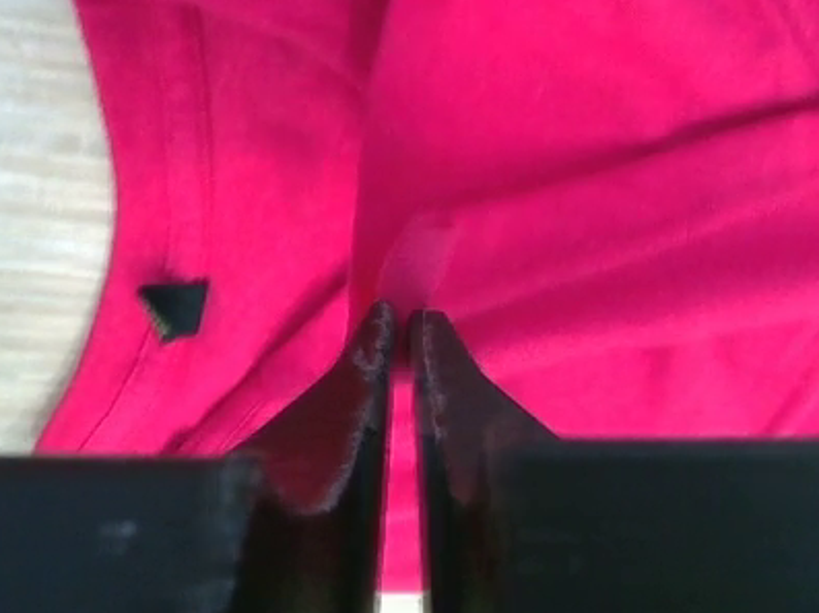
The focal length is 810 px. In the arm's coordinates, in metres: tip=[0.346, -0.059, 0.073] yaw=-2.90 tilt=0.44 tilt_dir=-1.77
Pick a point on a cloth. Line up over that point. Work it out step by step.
Cloth: at (479, 21)
Going straight down, the gripper lands at: (362, 190)
Offset right in the picture: about 0.028 m
Offset up in the picture: about 0.041 m
Picture right, in the arm's axes = (cos(yaw), sin(yaw)) = (cos(-2.90), sin(-2.90)) = (-0.971, -0.239)
Picture up, in the arm's axes = (-sin(yaw), cos(yaw)) = (0.239, -0.971)
Move = offset right * picture right + offset up * picture up = 0.028 * (-0.971, -0.239) + 0.041 * (0.239, -0.971) = (-0.017, -0.047) m
New position = tip + move = (0.346, -0.059) + (-0.017, -0.047) = (0.329, -0.106) m
Length of the move = sqrt((-0.017)^2 + (-0.047)^2) = 0.050 m
Lined up to begin with (within 0.02 m)? 0.050 >= 0.02, so no
